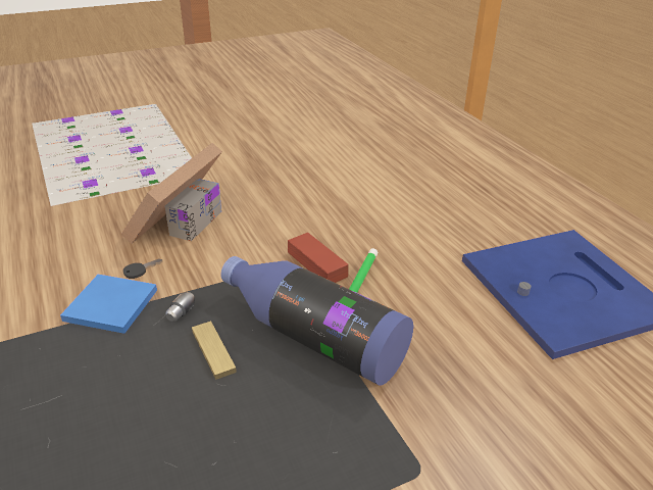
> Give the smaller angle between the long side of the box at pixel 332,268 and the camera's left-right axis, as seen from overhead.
About 53°
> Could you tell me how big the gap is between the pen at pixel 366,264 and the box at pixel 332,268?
About 1.0 centimetres
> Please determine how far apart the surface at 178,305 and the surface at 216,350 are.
About 7.4 centimetres
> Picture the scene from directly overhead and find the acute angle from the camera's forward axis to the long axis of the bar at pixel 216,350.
About 28°
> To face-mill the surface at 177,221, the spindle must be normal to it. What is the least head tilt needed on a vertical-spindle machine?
About 90°
